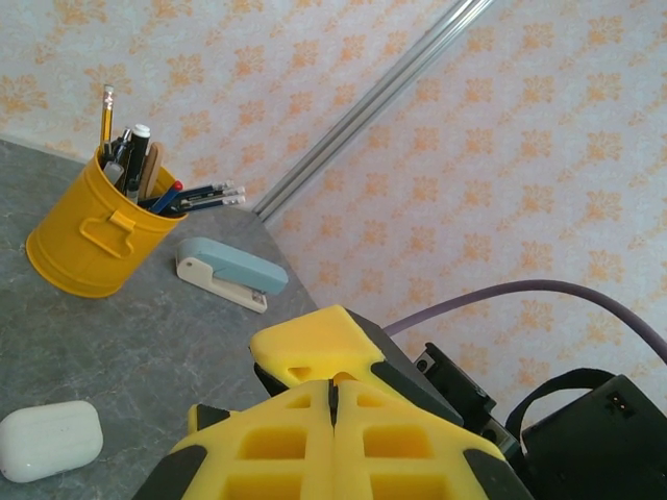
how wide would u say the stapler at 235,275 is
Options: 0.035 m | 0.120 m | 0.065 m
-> 0.065 m
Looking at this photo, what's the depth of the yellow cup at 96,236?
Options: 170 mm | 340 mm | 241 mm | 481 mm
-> 340 mm
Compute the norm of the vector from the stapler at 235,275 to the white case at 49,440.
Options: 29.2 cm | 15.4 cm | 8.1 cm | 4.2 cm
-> 29.2 cm
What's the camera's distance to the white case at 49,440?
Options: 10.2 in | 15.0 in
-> 10.2 in
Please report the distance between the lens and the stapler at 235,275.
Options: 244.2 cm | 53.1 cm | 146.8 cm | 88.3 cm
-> 53.1 cm
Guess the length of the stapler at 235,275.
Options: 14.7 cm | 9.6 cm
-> 14.7 cm
